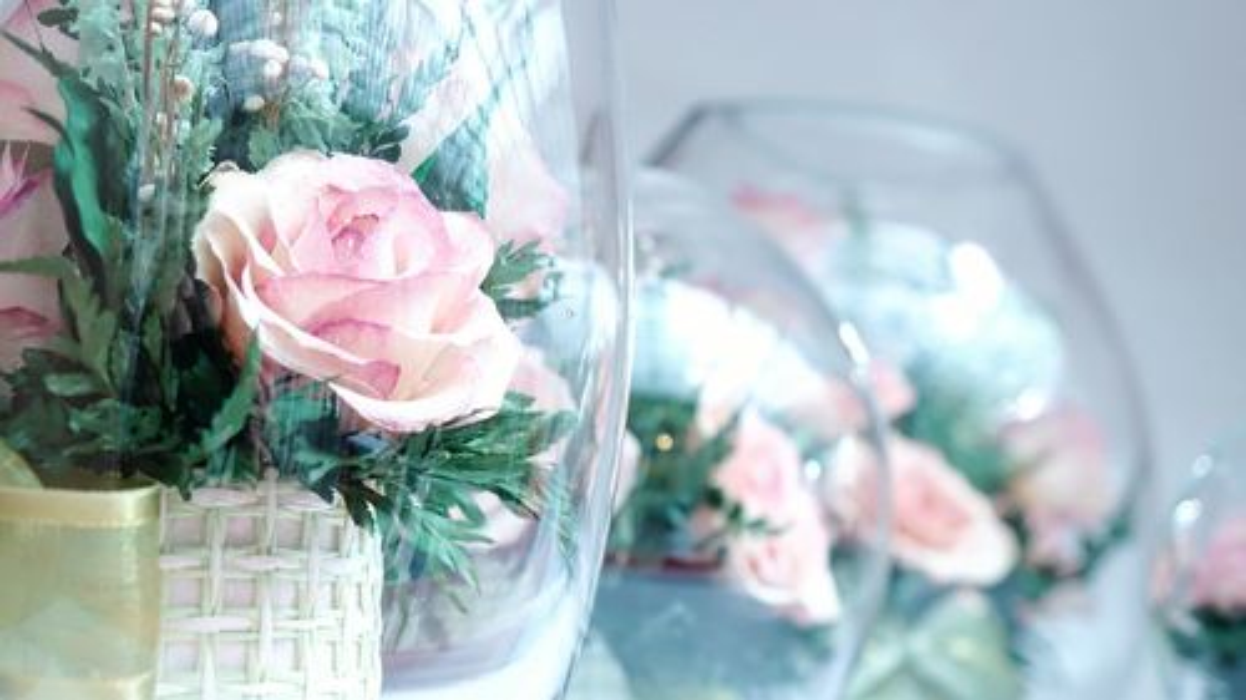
Question: please estimate depth for the white woven basket
Answer: Approximately 64.9 cm

Question: Quick question, how long is the glass rim?
Answer: Approximately 13.3 cm

Question: For this image, determine the depth of the glass rim.
Answer: Approximately 129.4 cm

Question: What does the pink rose at column 360, row 287 measure lengthwise?
Answer: Approximately 6.6 cm

Question: The curved glass bowl at column 970, row 382 or the pink rose at column 360, row 287: which one is farther away from the camera?
Answer: The curved glass bowl

